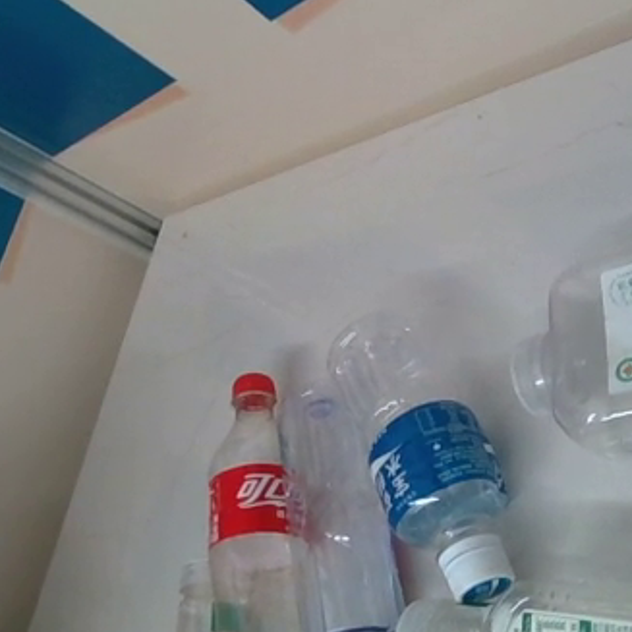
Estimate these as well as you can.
is the gripper left of the white-capped bottle at [435, 470]?
A. No
B. Yes
B
Does pushing the gripper 50 centimeters ahead make its fingertips overshoot the white-capped bottle at [435, 470]?
A. No
B. Yes
B
